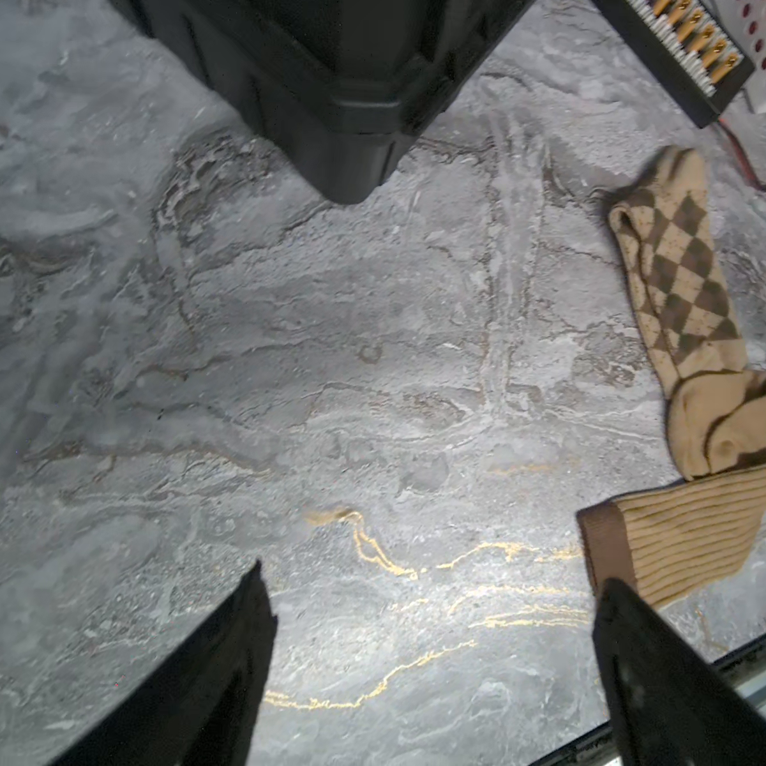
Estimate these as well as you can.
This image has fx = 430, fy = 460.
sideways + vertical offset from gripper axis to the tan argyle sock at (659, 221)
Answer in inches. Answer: Right by 6.4 inches, then up by 1.3 inches.
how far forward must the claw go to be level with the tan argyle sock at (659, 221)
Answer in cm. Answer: 25.6 centimeters.
